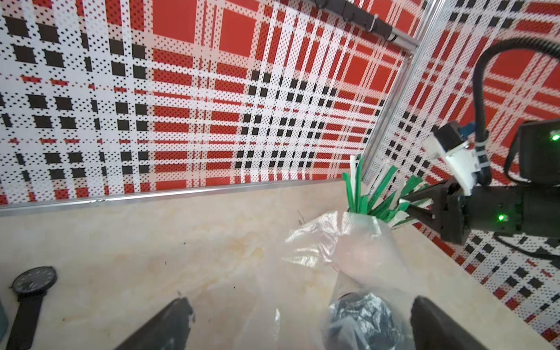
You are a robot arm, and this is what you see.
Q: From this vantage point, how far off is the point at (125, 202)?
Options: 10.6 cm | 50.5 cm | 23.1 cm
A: 50.5 cm
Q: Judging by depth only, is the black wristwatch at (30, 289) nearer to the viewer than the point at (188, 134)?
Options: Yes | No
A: Yes
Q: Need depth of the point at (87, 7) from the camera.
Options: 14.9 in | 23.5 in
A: 14.9 in
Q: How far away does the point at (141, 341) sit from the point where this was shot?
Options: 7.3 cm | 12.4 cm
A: 7.3 cm
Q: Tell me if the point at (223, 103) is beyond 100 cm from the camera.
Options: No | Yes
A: No
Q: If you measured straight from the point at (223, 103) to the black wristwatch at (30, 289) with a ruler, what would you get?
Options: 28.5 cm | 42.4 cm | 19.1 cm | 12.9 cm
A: 42.4 cm
